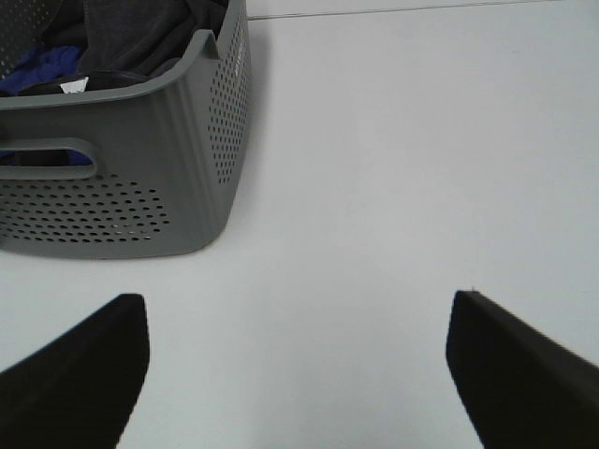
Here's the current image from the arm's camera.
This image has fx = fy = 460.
lens-to-spot at pixel (129, 426) distance = 33.5 centimeters
the spot at pixel (239, 193) range from camera = 47.2 centimeters
the spot at pixel (536, 233) depth estimate = 43.1 centimeters
